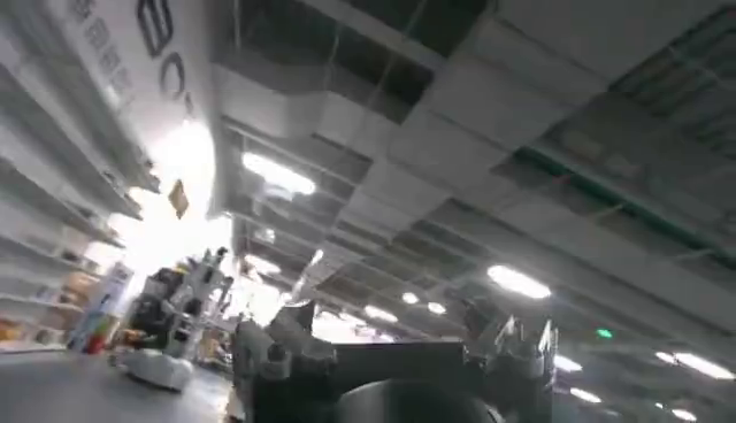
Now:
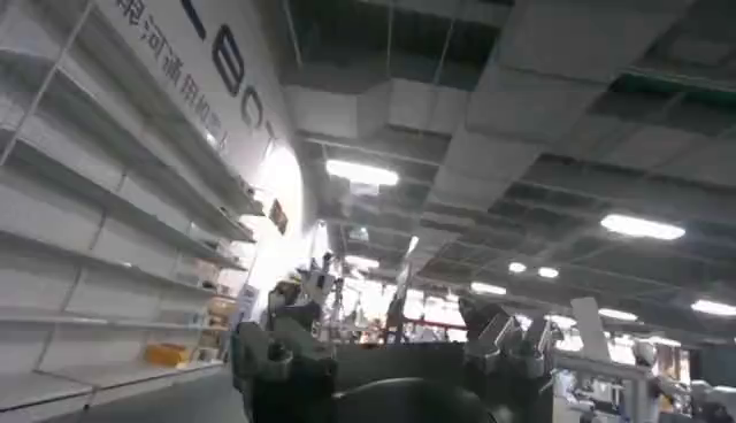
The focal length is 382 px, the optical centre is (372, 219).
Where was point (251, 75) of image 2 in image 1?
[179, 41]
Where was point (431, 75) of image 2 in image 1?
[365, 99]
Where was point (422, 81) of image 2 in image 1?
[356, 101]
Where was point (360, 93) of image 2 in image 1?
[293, 96]
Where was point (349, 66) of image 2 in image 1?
[288, 65]
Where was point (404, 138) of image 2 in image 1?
[328, 151]
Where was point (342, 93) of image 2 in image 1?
[274, 90]
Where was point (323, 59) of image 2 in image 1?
[264, 51]
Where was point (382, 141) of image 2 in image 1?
[305, 149]
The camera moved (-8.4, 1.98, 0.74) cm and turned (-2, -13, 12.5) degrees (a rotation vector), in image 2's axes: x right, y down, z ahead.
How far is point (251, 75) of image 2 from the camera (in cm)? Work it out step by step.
In image 1: (179, 41)
Lens distortion: small
Without the rotation = (179, 41) rotated by (2, 13, -12.5) degrees = (244, 76)
Disparity in x = 244 - 251 = -7 px, too small to triangulate
Depth by eye ≈ 403.4 cm
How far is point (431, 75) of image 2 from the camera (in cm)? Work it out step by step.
In image 1: (365, 99)
Lens distortion: small
Without the rotation = (365, 99) rotated by (2, 13, -12.5) degrees = (424, 77)
Disparity in x = 424 - 431 = -7 px, too small to triangulate
Depth by eye ≈ 477.2 cm
